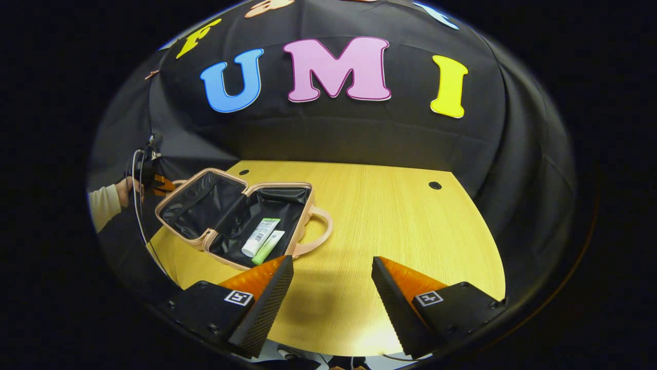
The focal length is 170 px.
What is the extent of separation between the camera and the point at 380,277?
0.116 m

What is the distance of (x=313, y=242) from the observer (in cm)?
34.9

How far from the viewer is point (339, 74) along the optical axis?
42.6cm

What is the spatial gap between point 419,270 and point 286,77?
765mm

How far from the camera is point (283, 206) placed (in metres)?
0.511

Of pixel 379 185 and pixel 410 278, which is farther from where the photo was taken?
pixel 379 185

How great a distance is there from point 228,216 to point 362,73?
2.159 feet

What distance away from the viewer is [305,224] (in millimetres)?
443

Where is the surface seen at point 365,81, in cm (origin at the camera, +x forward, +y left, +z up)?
(43.2, -12.0, 41.2)

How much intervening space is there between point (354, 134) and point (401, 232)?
432 millimetres

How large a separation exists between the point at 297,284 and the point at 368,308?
0.512 feet

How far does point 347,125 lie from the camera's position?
0.574 m

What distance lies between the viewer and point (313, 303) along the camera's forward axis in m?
0.250

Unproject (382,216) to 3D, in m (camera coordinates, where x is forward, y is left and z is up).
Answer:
(0.454, -0.154, -0.088)

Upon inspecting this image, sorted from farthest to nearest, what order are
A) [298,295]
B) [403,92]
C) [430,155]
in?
[430,155] → [403,92] → [298,295]

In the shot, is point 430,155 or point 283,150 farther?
point 283,150

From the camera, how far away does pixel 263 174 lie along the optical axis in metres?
0.704
